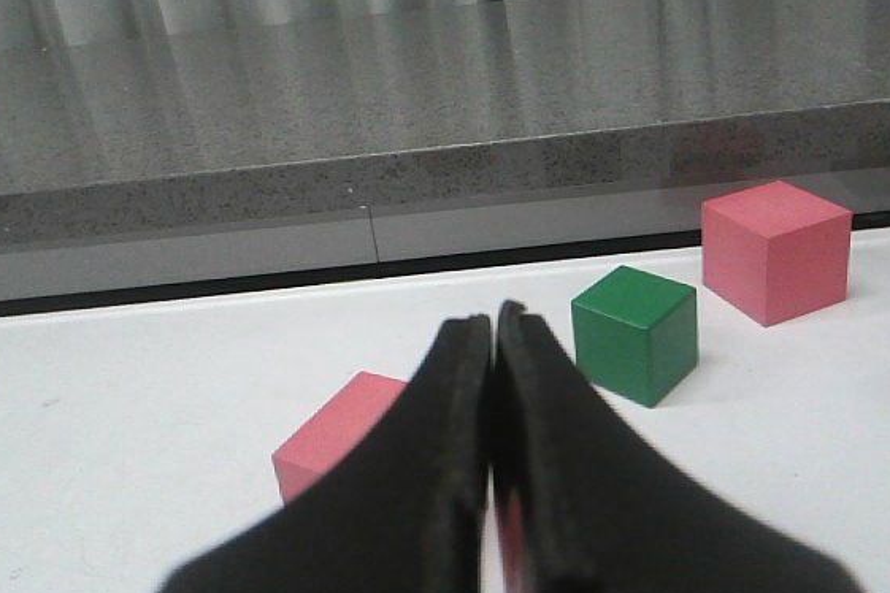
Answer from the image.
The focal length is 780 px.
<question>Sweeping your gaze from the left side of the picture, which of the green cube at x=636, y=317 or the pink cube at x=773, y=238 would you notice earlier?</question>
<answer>The green cube.</answer>
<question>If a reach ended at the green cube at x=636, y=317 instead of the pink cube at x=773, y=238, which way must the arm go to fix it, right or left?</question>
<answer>Right.</answer>
